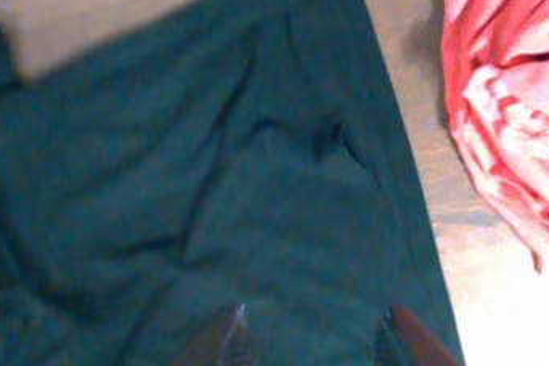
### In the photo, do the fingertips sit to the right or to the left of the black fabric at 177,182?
right

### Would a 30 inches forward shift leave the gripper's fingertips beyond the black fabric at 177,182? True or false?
true

